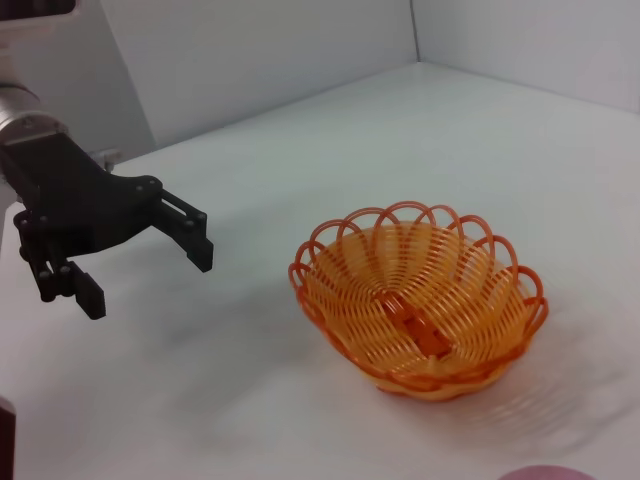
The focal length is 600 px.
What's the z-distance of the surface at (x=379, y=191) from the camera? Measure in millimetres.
542 mm
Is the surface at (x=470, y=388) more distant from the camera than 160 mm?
yes
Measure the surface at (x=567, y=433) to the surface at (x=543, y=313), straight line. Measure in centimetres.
5.5 cm
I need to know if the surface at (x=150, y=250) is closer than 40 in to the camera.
yes
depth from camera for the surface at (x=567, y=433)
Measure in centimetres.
27.7 cm
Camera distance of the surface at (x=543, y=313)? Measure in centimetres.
28.9 cm
